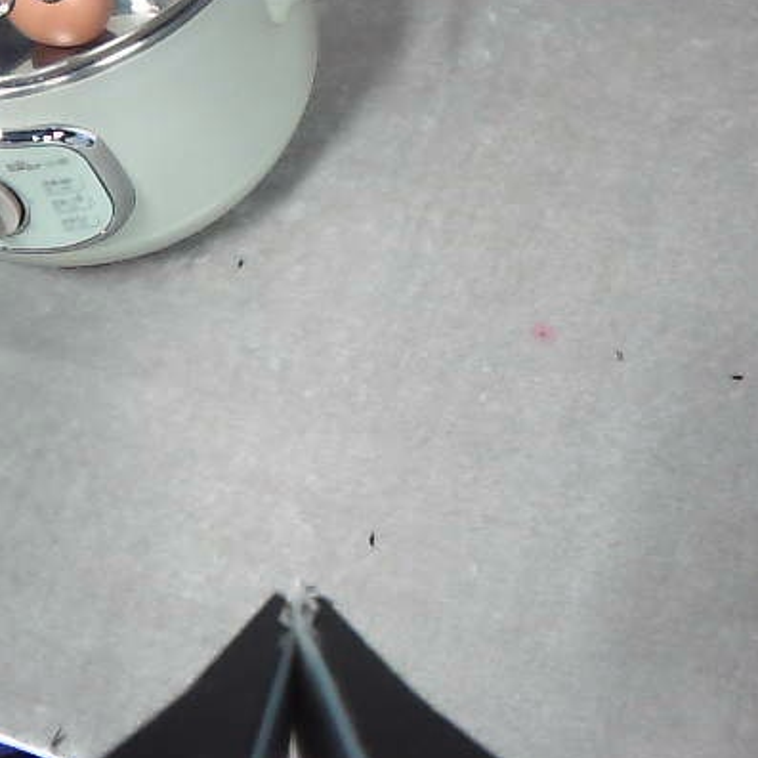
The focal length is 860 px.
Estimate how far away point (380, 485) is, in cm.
40.2
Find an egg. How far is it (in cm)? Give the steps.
Position in the image: (75, 20)
Endpoints: (10, 19), (107, 19)
Span in the image = 107 − 10 = 97 px
Real span ≈ 4.9 cm
Depth = focal length × real span / span in the image = 860 × 4.9 / 97 = 43.4 cm
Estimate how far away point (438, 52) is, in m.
0.49
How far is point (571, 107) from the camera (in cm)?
46.5
